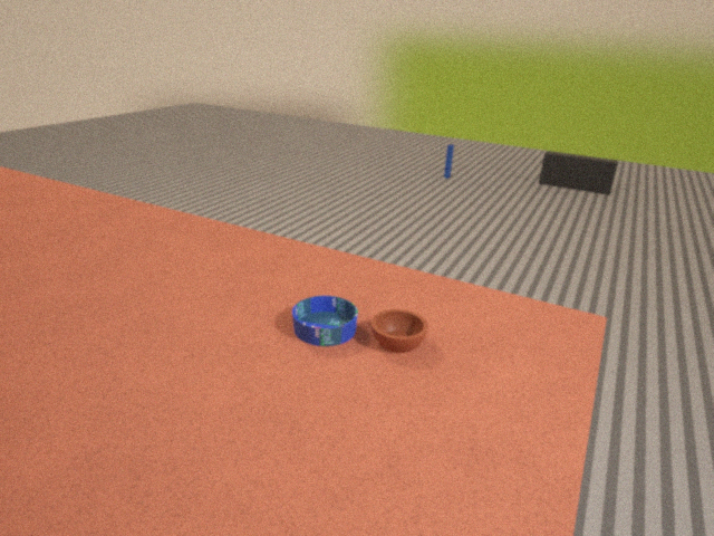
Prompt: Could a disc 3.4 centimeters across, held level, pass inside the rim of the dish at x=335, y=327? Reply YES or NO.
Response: YES

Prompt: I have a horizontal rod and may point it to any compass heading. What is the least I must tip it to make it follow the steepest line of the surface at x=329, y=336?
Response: approx. 86°

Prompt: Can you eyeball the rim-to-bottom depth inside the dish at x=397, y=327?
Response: approx. 1.8 centimeters

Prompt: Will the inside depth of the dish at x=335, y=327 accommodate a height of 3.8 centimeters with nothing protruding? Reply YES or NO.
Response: NO

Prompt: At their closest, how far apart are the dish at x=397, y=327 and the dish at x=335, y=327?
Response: approx. 1.5 centimeters

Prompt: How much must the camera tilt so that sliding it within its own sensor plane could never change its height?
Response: approx. 65°

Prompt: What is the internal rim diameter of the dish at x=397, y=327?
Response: approx. 4.6 centimeters

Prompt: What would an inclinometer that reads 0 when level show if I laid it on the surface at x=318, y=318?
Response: approx. 0°

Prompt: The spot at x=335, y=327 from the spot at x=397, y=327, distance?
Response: approx. 7.0 centimeters

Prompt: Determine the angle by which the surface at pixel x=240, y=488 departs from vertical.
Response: approx. 90°

